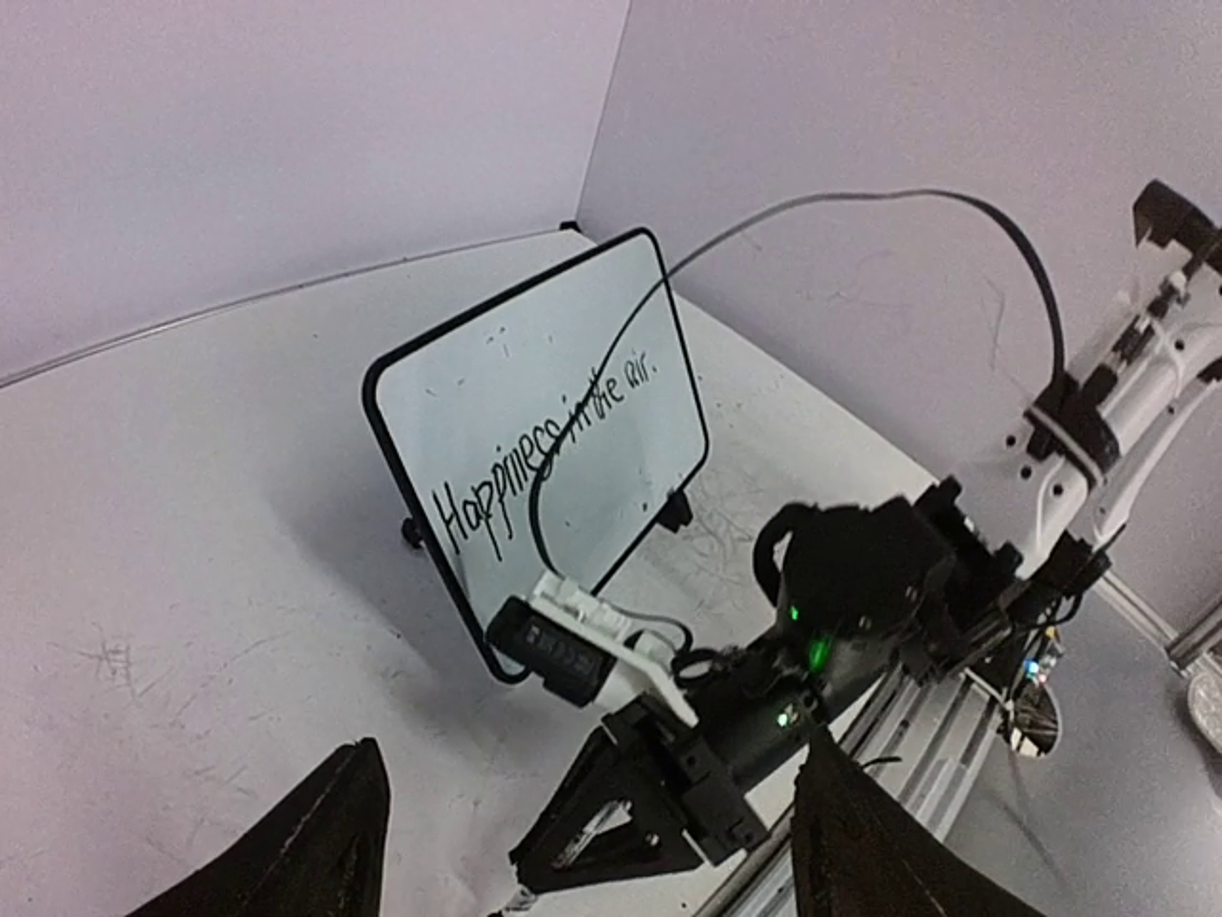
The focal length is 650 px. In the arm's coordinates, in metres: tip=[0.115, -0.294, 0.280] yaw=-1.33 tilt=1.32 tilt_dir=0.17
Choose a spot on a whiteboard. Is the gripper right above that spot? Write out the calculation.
Whiteboard: at (468, 402)
Spot straight below the gripper: below the picture
Error right in the picture ≈ -0.038 m
Error up in the picture ≈ 0.245 m
Picture right, in the arm's axes = (cos(yaw), sin(yaw)) = (cos(-1.33), sin(-1.33)) = (0.238, -0.971)
Picture up, in the arm's axes = (-sin(yaw), cos(yaw)) = (0.971, 0.238)
Move = error right × picture right + error up × picture up = -0.038 × (0.238, -0.971) + 0.245 × (0.971, 0.238) = (0.229, 0.095) m
Target = tip + move = (0.115, -0.294) + (0.229, 0.095) = (0.344, -0.199) m
Distance to move = √(0.229² + 0.095²) = 0.248 m
Lined up (within 0.02 m)? 0.248 ≥ 0.02, so no
